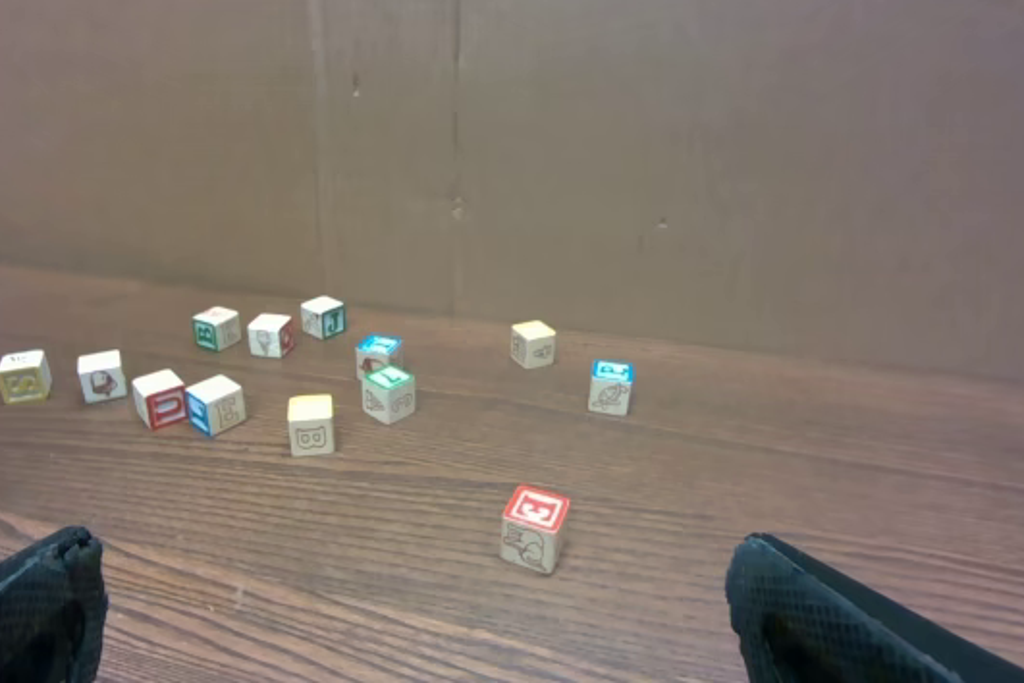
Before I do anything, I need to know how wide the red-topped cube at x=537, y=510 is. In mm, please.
Just about 30 mm.
